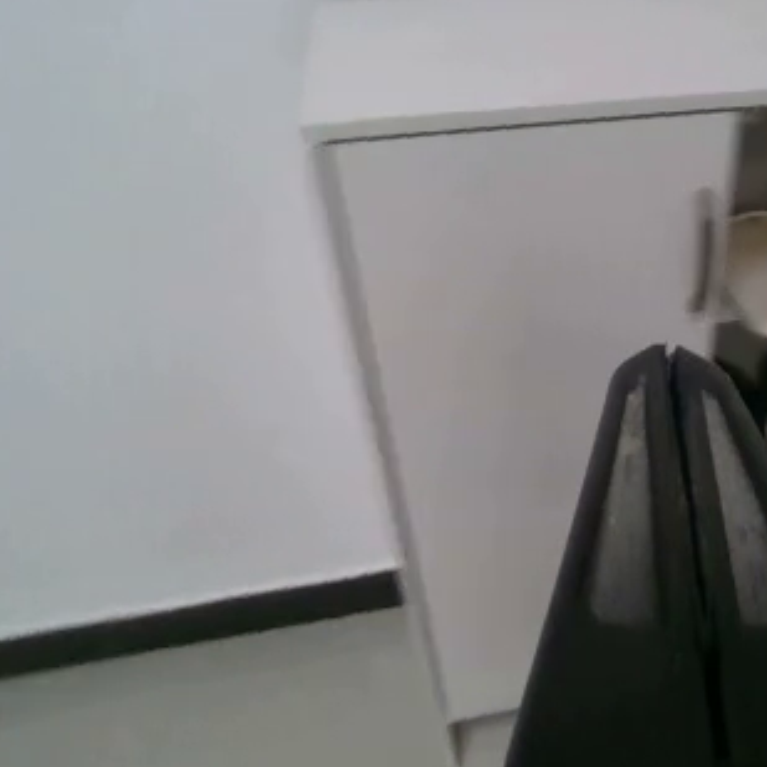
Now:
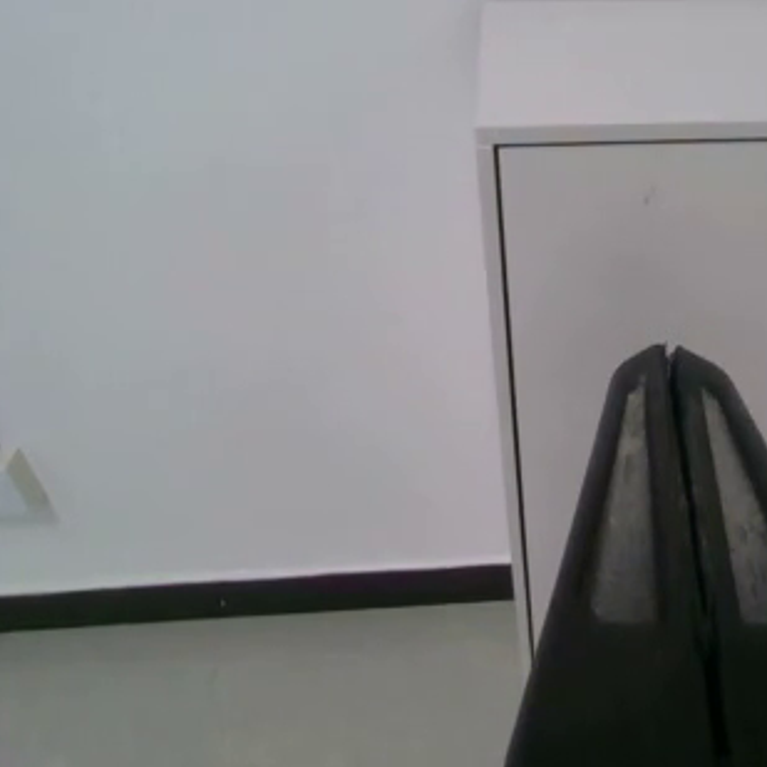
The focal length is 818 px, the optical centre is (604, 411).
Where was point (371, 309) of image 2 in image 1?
[232, 322]
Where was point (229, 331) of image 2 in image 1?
[82, 357]
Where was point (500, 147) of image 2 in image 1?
[329, 144]
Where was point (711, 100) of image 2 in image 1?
[534, 88]
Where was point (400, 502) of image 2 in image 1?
[287, 518]
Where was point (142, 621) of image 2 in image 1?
[19, 673]
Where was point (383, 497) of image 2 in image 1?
[268, 514]
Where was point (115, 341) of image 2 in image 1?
out of view
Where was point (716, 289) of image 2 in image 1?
[560, 270]
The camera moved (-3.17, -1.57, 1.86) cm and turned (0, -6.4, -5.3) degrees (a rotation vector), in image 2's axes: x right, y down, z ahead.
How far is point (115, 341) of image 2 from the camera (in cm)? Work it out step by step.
In image 1: out of view, so can't triangulate
Estimated depth ≈ 85.8 cm
